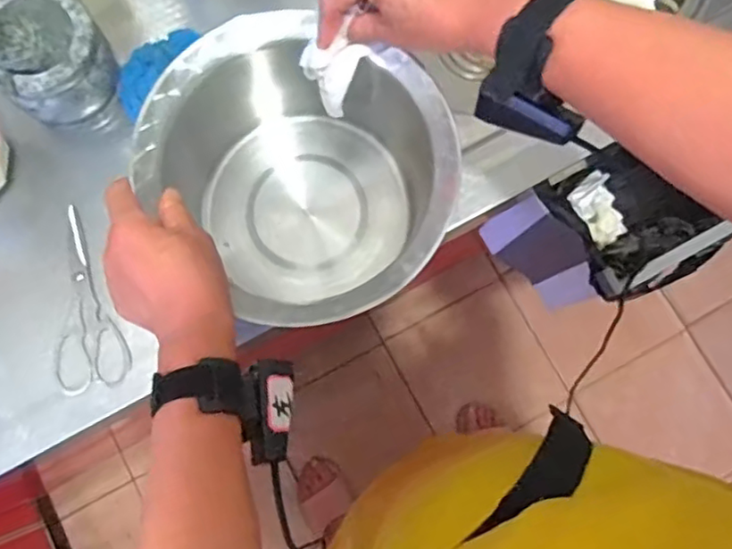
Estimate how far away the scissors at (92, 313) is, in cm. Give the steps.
Edges: (68, 206), (126, 378)
Real size parallel to the image plane ~ 16.8 cm
Size in the image = sqrt((126 - 68)**2 + (378 - 206)**2) = 182 px
Focal length ~ 620 px
Distance = focal length * real size / size in the image = 620 * 16.8 / 182 = 57.2 cm
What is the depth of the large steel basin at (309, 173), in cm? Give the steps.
Edges: (129, 168), (460, 168)
Real size parallel to the image plane ~ 28.6 cm
Size in the image = 460 - 129 = 331 px
Distance = focal length * real size / size in the image = 620 * 28.6 / 331 = 53.6 cm
